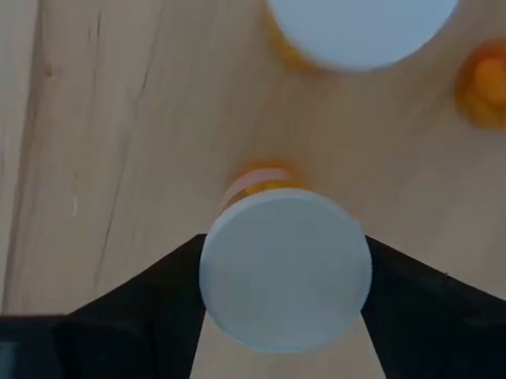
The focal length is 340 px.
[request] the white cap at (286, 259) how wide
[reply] 4.4 cm
